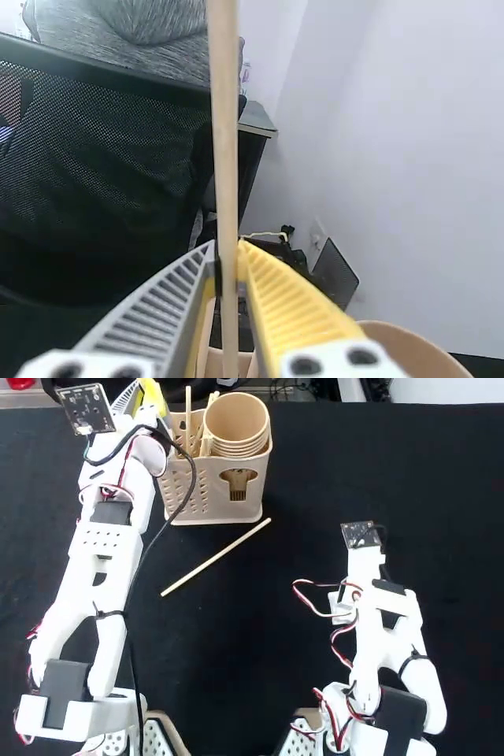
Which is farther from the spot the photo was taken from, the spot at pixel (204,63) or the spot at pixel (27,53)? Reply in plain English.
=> Looks like the spot at pixel (204,63).
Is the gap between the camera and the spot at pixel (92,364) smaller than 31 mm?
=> Nope
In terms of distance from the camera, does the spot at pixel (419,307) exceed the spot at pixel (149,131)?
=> Yep
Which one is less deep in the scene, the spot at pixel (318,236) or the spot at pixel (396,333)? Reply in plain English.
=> Looks like the spot at pixel (396,333).
